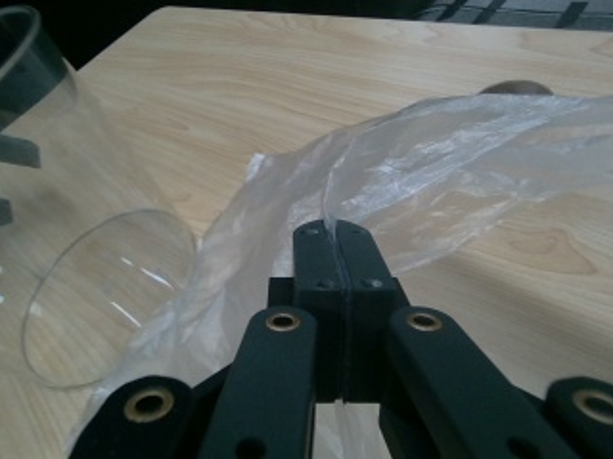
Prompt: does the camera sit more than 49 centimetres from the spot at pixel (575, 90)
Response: No

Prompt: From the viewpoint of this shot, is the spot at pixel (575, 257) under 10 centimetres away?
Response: No

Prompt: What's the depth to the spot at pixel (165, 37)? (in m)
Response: Depth: 0.539 metres.

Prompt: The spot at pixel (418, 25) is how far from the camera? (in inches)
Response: 14.5 inches.

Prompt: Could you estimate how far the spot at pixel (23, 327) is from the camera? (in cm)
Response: It's roughly 28.7 centimetres from the lens.

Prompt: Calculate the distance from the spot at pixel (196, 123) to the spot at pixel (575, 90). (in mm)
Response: About 298 millimetres, straight-line.

